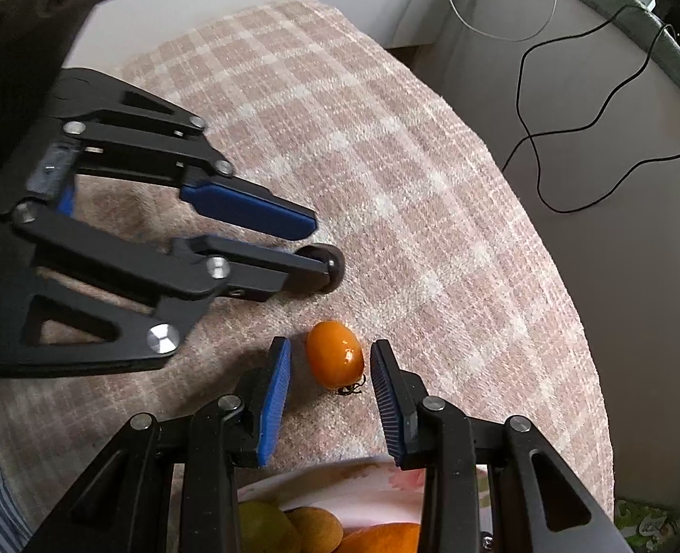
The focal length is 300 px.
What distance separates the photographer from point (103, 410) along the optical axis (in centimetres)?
10.5

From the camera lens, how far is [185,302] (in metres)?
0.07

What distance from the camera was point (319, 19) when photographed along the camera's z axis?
18.9 centimetres

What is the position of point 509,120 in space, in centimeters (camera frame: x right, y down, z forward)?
(26.2, -23.5, 35.1)

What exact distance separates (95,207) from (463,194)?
0.22m

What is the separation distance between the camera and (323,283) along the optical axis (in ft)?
0.40

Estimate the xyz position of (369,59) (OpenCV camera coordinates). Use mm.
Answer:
(24, -163, 179)

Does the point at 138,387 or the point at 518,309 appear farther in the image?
the point at 518,309

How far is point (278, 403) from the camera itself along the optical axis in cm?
8.7

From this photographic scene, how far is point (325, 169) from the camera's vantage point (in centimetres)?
15.3

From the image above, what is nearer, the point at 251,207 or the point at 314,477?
the point at 314,477

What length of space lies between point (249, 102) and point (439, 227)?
0.14 meters

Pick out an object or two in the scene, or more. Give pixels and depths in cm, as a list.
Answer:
- bowl (355, 489): 9.9 cm
- small orange fruit (335, 353): 10.9 cm

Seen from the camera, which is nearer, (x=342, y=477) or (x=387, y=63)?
(x=342, y=477)

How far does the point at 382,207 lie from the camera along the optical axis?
152 millimetres

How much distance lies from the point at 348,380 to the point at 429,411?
0.134ft

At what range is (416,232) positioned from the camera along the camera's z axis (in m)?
0.15

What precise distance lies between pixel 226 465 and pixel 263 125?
6.66 inches
